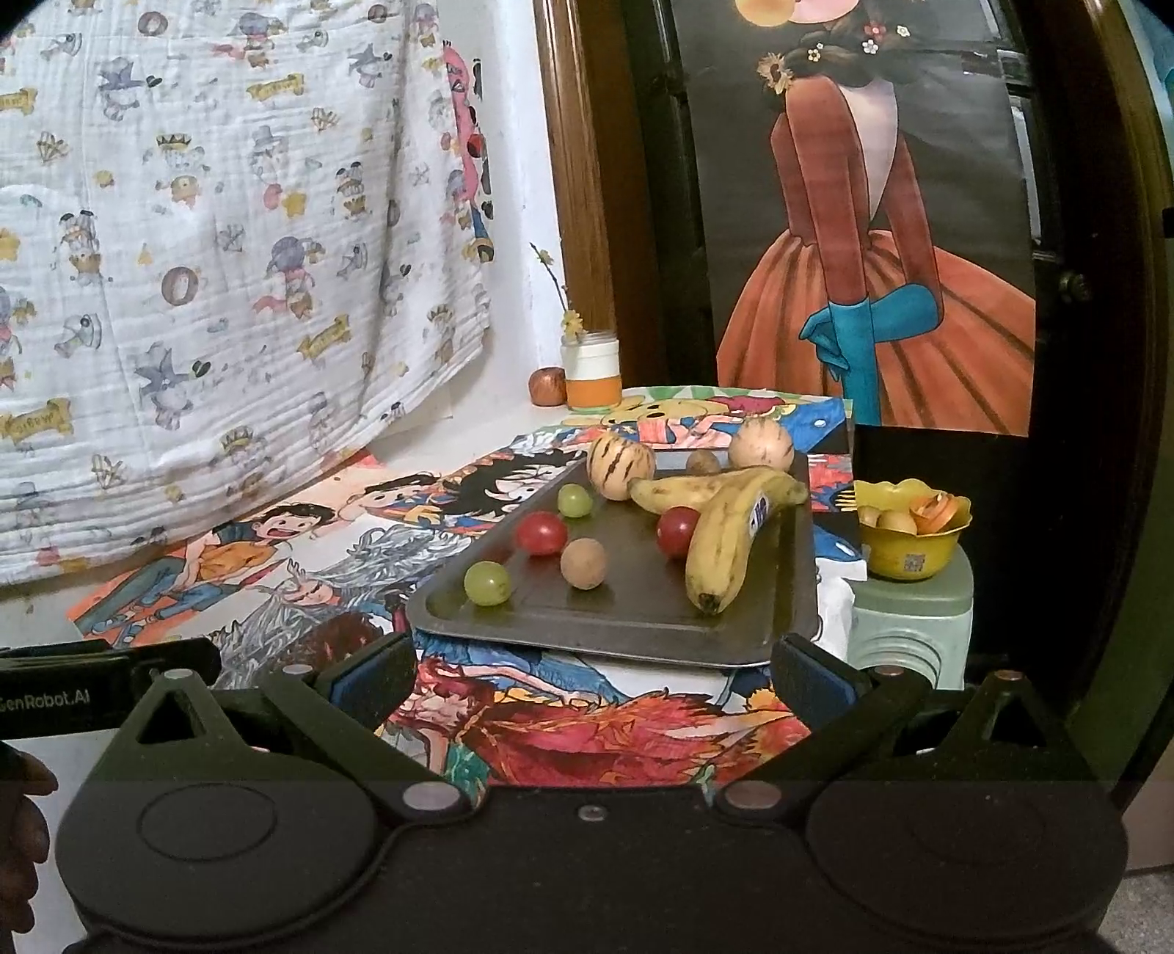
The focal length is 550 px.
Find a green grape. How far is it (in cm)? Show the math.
Position in the image: (486, 581)
Opposite edges: (464, 584), (511, 584)
Apparent size = 511 - 464 = 47 px
Physical size ~ 2.6 cm
Distance from the camera = focal length * physical size / apparent size = 550 * 2.6 / 47 = 30.4 cm
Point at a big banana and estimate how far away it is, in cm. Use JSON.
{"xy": [739, 508], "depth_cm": 28.1}
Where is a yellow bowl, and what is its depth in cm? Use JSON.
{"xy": [907, 558], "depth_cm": 67.5}
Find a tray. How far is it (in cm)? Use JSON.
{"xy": [642, 614], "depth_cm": 26.8}
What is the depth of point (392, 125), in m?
0.506
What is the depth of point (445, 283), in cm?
62.9
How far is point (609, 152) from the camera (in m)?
0.749
